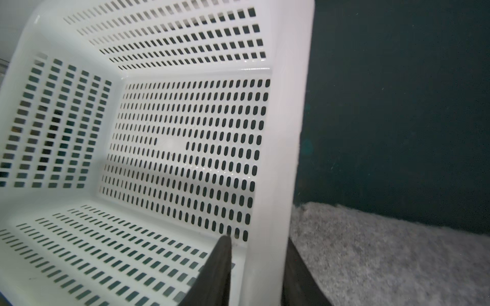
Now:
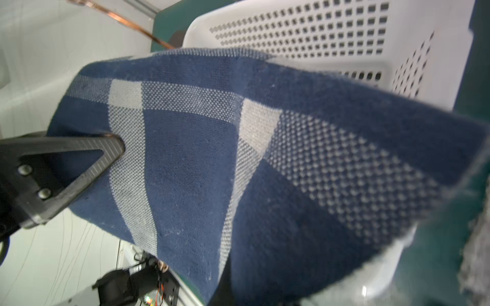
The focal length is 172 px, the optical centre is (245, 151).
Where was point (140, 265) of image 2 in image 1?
out of view
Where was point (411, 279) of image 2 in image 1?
out of view
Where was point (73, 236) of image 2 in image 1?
out of view
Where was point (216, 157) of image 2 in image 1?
out of view
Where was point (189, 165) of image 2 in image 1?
out of view
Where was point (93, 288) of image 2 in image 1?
out of view
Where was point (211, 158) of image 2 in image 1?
out of view
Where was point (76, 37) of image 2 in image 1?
out of view
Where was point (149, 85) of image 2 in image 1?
out of view
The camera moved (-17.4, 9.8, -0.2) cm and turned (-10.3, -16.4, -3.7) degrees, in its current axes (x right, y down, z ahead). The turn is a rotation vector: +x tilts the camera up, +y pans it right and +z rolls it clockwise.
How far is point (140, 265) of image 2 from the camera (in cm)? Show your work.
Match in image 1: out of view, so can't triangulate
Depth by eye ≈ 50.3 cm
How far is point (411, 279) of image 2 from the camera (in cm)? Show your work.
Match in image 1: out of view, so can't triangulate
Depth by eye ≈ 19.7 cm
